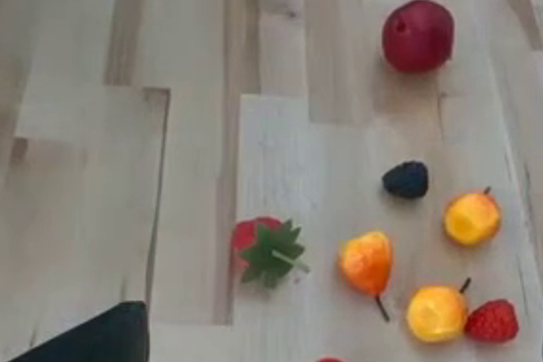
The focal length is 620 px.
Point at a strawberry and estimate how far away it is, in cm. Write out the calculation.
Position in the image: (490, 328)
Endpoints: (467, 320), (517, 320)
Apparent size = 517 - 467 = 50 px
Physical size ≈ 2.5 cm
Depth = focal length × physical size / apparent size = 620 × 2.5 / 50 = 31.0 cm
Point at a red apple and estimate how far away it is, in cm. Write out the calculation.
Position in the image: (417, 31)
Endpoints: (382, 36), (453, 36)
Apparent size = 453 - 382 = 71 px
Physical size ≈ 4.5 cm
Depth = focal length × physical size / apparent size = 620 × 4.5 / 71 = 39.3 cm
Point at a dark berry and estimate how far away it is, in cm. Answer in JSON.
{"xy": [405, 181], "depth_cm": 36.2}
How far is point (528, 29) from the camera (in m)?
0.460
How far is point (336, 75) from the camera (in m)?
0.415
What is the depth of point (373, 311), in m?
0.339
